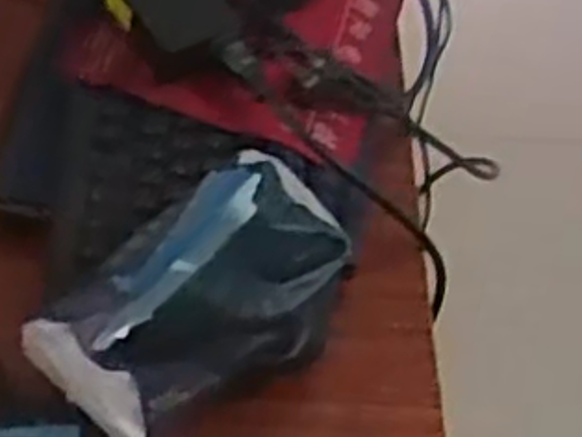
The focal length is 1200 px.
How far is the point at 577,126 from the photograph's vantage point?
2038 millimetres

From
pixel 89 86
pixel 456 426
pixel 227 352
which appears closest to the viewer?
pixel 227 352

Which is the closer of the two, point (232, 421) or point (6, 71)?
point (232, 421)

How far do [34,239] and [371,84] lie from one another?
261 millimetres

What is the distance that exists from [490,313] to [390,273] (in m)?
1.16

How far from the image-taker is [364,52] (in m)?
0.83

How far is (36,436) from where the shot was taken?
630 millimetres

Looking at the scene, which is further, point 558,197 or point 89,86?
point 558,197

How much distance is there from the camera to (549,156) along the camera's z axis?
2.00m

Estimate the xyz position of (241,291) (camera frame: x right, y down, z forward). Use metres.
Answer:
(-0.025, 0.037, 0.609)

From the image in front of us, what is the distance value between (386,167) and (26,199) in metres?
0.24

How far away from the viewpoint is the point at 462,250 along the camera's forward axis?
1.91 meters

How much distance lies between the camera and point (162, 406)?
603 millimetres

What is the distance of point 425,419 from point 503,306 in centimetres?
122.8

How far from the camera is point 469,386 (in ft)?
6.08

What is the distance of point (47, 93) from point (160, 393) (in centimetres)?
24.2

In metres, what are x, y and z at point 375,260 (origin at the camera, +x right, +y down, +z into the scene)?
(0.053, 0.026, 0.762)

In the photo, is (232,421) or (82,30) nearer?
(232,421)

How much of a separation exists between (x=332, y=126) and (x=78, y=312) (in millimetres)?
241

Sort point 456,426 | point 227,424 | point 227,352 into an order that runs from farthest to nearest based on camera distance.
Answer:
point 456,426
point 227,424
point 227,352

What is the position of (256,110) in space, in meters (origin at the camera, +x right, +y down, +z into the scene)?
(-0.022, -0.068, 0.750)

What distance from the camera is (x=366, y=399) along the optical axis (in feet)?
2.30

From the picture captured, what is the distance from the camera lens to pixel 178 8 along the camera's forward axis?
0.76m
